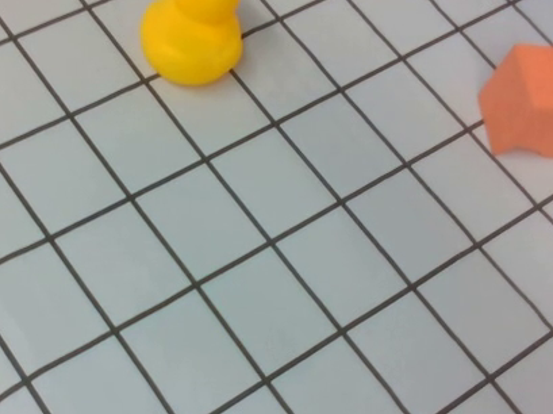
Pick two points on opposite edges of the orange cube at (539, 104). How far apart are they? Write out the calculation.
True size ≈ 4.6 cm
Opposite edges: (536, 152), (544, 47)
Size in pixels = √((544 − 536)² + (152 − 47)²) = 105 px
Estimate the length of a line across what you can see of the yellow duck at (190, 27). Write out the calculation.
True size ≈ 4.4 cm
Opposite edges: (141, 27), (239, 27)
Size in pixels = 239 − 141 = 98 px
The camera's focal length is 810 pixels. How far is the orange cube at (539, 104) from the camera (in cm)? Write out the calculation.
Distance from the camera = focal length × true size / size in pixels = 810 × 4.6 / 105 = 35.5 cm
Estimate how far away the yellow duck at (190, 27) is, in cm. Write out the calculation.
Distance from the camera = focal length × true size / size in pixels = 810 × 4.4 / 98 = 36.4 cm
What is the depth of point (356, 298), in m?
0.340
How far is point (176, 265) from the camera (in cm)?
33.5
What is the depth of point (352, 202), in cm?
36.0
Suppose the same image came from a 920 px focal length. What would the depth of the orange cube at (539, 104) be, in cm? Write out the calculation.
Distance from the camera = focal length × true size / size in pixels = 920 × 4.6 / 105 = 40.3 cm
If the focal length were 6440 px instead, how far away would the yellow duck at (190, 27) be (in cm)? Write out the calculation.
Distance from the camera = focal length × true size / size in pixels = 6440 × 4.4 / 98 = 289.1 cm
